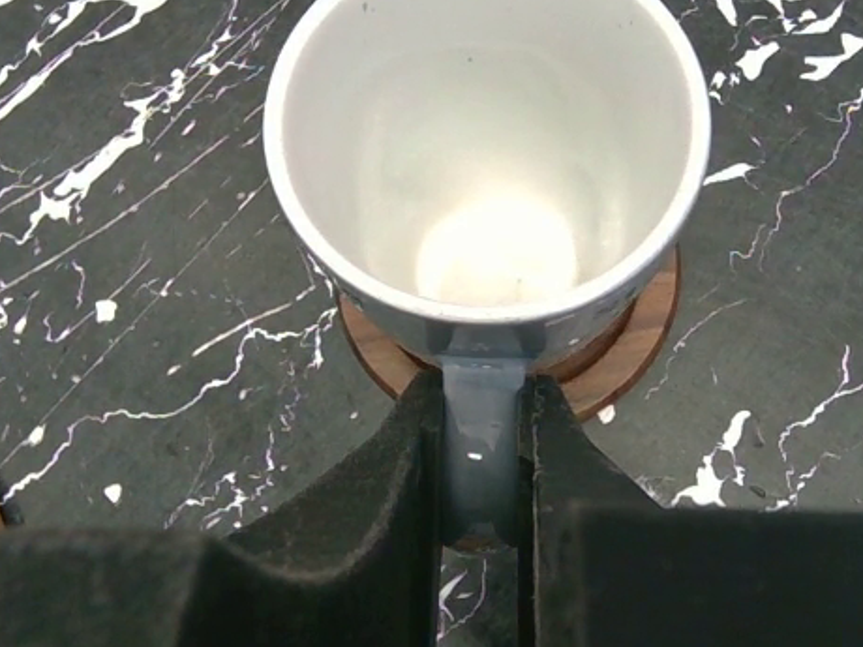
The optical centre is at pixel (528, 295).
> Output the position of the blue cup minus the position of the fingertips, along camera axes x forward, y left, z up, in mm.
12, 0, 49
